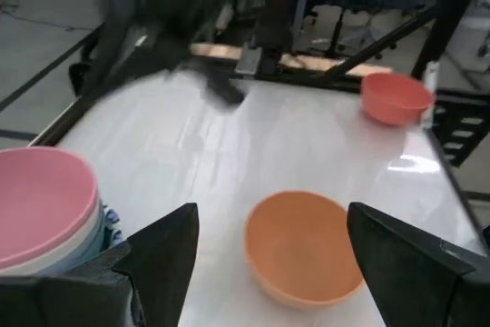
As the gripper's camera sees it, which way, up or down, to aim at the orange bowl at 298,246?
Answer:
Down
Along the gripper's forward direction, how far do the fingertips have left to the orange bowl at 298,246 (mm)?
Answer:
About 257 millimeters
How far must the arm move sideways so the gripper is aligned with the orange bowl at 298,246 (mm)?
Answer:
Right by 65 millimeters
